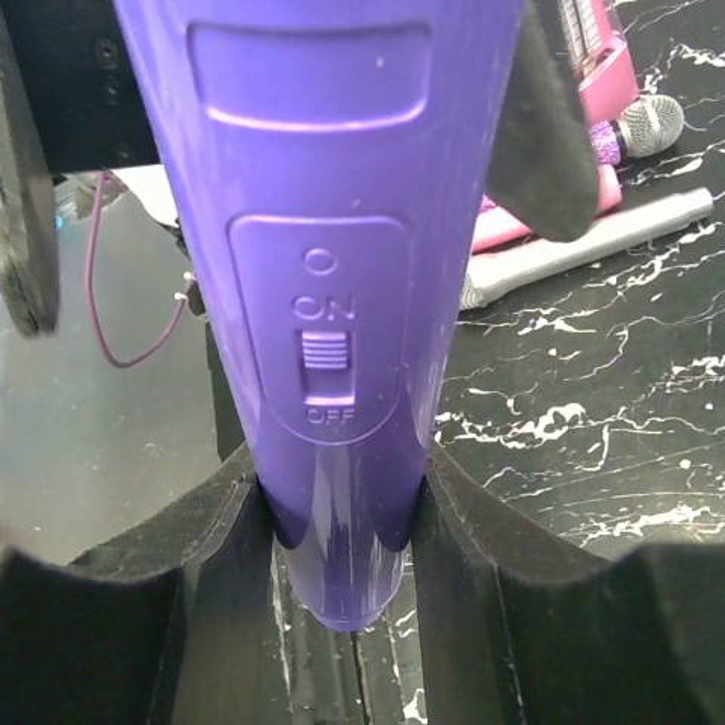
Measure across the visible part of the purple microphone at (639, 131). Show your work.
Actual size ≈ 4.8 cm
Endpoints: (630, 104), (647, 155)
Apparent size = √((647 - 630)² + (155 - 104)²) = 54 px
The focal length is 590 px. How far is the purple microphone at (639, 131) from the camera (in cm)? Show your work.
Depth = focal length · actual size / apparent size = 590 · 4.8 / 54 = 52.4 cm
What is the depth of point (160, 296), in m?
0.762
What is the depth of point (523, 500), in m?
0.479
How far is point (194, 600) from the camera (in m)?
0.063
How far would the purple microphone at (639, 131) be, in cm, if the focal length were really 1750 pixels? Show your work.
Depth = focal length · actual size / apparent size = 1750 · 4.8 / 54 = 155.6 cm
